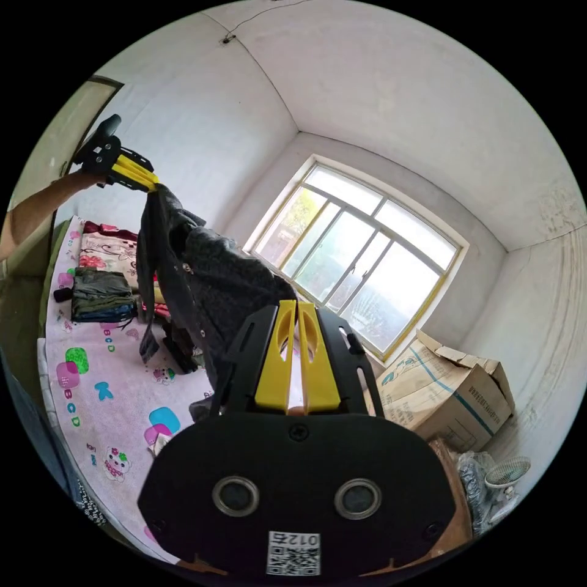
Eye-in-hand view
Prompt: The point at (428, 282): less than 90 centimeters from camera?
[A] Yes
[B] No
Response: [B]

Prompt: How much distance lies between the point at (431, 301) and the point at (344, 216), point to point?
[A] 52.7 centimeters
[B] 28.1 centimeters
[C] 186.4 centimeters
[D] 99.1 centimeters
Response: [C]

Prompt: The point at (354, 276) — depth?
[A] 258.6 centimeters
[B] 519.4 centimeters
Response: [A]

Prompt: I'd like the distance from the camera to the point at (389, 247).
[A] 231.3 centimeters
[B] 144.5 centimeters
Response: [A]

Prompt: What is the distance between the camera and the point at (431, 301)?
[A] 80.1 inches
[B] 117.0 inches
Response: [A]

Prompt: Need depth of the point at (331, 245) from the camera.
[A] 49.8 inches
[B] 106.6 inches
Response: [B]

